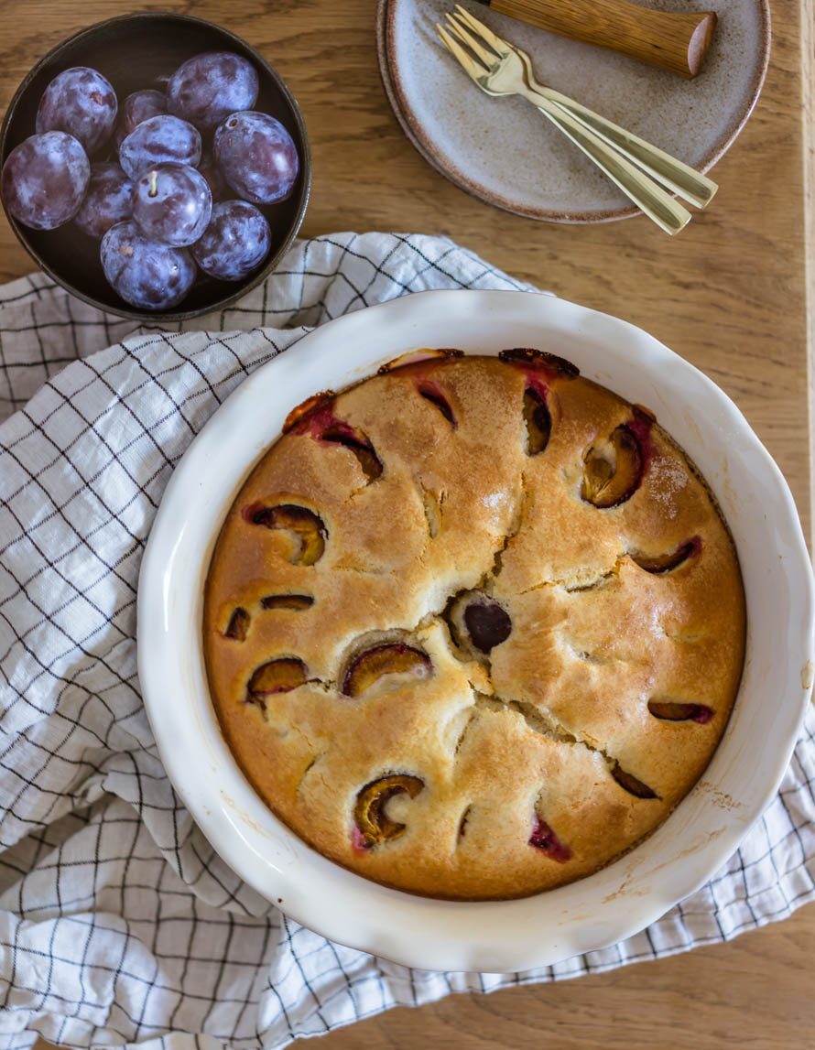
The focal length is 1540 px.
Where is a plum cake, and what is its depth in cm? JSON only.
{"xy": [472, 626], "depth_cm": 66.4}
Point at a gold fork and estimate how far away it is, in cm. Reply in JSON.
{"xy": [581, 124], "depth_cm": 71.1}
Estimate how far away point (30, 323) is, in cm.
73.2
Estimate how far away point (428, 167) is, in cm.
73.8
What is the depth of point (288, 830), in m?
0.684
